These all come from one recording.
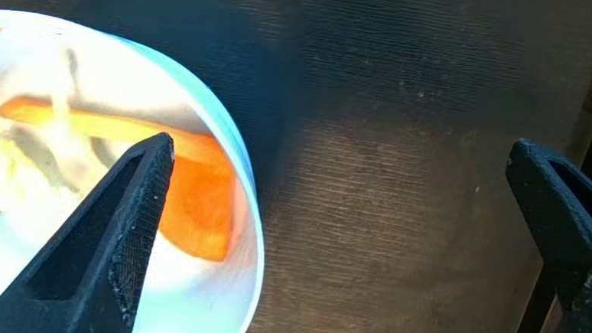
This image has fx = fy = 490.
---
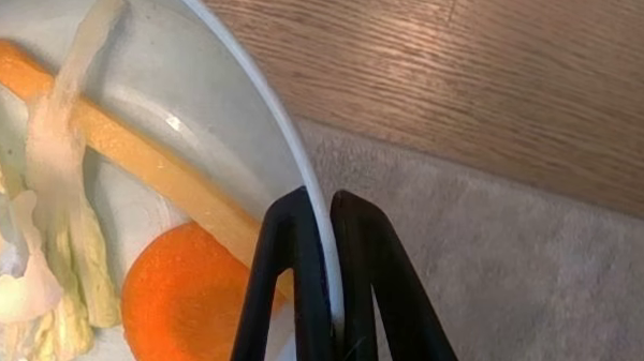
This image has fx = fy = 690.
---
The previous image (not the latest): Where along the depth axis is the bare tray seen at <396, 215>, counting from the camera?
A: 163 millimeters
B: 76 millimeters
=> A
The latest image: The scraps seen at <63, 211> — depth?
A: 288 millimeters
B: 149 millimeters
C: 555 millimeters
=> B
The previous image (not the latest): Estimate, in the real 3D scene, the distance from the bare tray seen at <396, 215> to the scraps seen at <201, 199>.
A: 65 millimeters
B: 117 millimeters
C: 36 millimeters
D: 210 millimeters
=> A
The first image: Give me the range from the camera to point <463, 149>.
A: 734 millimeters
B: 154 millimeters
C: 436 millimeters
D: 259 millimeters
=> B
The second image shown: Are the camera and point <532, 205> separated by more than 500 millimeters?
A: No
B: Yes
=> B
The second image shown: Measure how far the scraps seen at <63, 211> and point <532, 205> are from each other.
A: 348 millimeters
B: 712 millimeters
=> B
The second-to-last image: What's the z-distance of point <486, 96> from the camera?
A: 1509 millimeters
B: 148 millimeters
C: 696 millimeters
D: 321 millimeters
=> B
